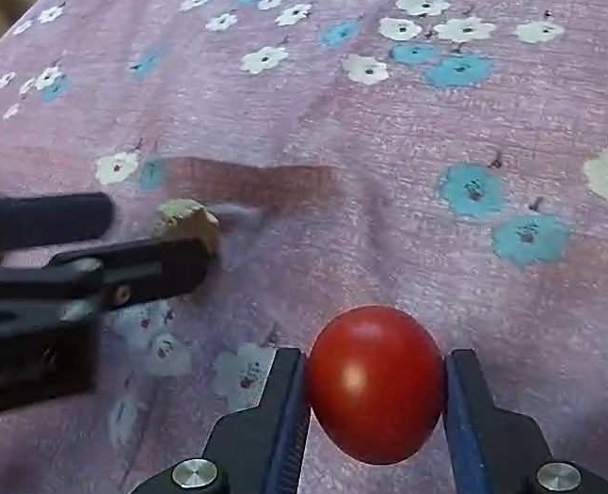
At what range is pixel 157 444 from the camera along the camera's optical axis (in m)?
0.167

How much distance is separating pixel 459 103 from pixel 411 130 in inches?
0.88

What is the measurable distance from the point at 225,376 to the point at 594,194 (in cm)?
12.8

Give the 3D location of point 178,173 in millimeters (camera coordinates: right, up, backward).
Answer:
(-54, 31, -241)

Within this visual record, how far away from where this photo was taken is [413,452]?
109mm

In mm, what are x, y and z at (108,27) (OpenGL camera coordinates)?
(-143, 154, -377)

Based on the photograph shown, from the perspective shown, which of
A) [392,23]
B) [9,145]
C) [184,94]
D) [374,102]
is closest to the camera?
[374,102]

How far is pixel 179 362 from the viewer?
18.1 centimetres

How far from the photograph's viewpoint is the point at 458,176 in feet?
0.619

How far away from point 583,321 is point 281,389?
0.290ft

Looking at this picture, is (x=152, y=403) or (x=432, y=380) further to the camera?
(x=152, y=403)

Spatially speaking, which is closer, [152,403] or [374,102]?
[152,403]

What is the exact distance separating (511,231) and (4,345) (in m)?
0.140

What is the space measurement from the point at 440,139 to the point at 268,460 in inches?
5.83

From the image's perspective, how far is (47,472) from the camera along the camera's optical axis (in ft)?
0.582

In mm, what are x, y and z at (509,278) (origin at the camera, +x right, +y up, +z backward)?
(59, -10, -158)

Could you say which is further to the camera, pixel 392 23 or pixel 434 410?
pixel 392 23

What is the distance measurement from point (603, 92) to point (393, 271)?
0.346ft

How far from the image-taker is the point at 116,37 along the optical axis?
36.2cm

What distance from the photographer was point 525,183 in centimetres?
17.7

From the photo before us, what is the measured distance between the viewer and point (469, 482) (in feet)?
0.273

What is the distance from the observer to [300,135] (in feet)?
0.745

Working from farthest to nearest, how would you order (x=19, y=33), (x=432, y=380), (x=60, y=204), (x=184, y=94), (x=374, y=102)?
1. (x=19, y=33)
2. (x=184, y=94)
3. (x=374, y=102)
4. (x=60, y=204)
5. (x=432, y=380)
